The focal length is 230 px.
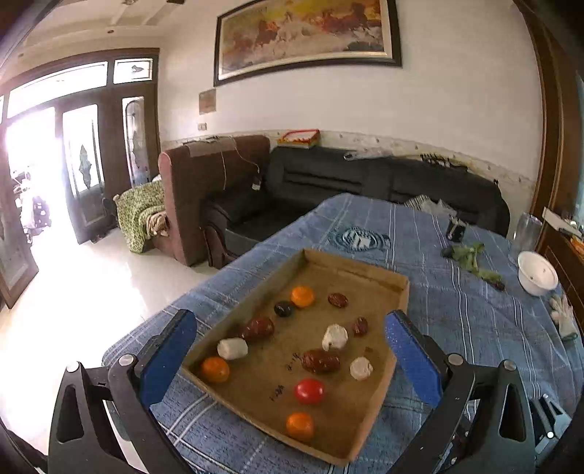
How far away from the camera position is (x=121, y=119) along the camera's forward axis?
2.023 m

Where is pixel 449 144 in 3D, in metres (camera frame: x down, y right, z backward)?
(-0.700, 1.102, -1.163)

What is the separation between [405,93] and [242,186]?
4.670 feet

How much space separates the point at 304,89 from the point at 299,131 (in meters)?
0.377

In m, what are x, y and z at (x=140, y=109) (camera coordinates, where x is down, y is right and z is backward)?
(-1.923, -2.133, -2.216)

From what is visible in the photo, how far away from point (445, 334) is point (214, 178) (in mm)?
1586

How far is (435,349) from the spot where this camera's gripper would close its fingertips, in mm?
85

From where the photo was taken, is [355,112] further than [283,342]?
Yes

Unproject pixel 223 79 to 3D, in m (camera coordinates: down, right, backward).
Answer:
(-1.735, -0.702, -1.804)

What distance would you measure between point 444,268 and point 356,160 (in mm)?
1165

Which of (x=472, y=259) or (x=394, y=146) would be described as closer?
(x=472, y=259)

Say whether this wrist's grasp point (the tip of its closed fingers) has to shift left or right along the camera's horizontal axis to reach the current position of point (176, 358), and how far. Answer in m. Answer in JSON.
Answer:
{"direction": "left", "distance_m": 0.049}

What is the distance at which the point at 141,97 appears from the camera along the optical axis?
6.968 ft

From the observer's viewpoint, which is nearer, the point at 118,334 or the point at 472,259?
the point at 472,259

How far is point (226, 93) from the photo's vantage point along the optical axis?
189.2 centimetres

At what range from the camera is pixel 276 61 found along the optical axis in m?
1.477

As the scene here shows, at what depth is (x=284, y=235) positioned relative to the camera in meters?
0.516

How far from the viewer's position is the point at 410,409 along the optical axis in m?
0.177

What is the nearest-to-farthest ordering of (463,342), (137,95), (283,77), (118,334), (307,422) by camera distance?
(307,422)
(463,342)
(118,334)
(283,77)
(137,95)

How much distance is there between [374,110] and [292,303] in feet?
5.250

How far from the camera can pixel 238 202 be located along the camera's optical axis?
4.898 ft

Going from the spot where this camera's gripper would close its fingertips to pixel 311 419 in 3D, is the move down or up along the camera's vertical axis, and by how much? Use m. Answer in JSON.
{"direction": "down", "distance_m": 0.130}

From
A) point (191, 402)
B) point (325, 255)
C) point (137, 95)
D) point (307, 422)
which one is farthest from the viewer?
point (137, 95)

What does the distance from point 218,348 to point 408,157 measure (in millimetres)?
1589

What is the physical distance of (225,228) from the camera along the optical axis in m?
1.423

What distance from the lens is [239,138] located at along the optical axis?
1.615 m

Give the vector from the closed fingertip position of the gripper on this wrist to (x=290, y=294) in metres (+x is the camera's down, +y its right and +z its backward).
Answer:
(0.044, -0.001, -0.225)
